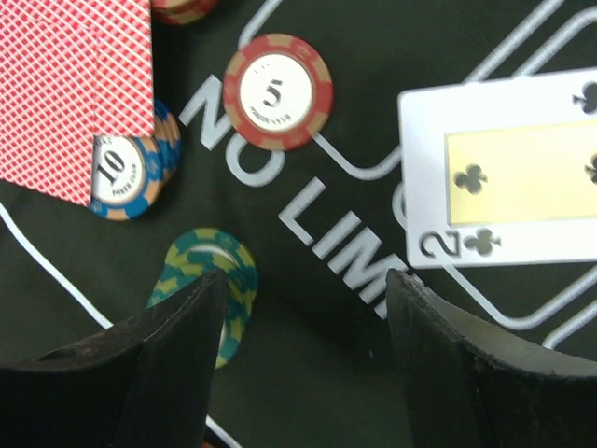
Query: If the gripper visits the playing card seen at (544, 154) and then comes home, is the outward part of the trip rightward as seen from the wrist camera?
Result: yes
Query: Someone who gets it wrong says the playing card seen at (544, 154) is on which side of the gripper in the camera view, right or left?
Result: left
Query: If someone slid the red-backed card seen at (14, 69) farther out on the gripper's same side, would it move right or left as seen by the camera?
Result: left
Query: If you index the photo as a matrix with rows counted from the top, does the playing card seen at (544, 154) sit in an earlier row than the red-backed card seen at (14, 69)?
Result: no
